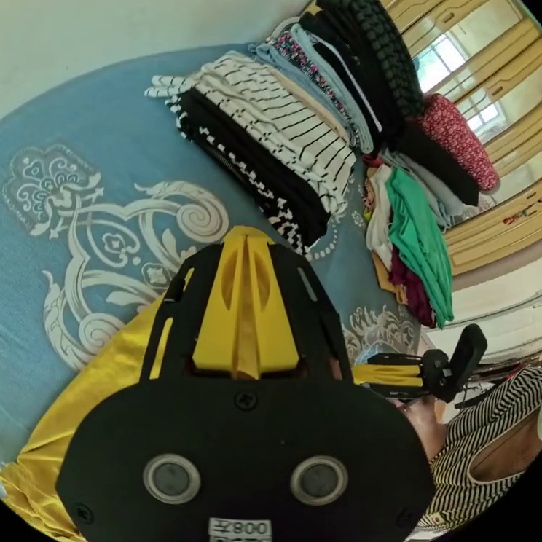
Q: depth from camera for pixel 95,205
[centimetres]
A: 21.4 cm
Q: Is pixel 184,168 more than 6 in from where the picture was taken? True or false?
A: true
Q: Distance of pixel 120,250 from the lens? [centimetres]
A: 23.0 cm
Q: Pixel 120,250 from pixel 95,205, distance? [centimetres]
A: 8.3 cm
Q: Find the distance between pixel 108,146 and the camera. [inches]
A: 9.1 in
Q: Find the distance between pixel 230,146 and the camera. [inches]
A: 12.9 in
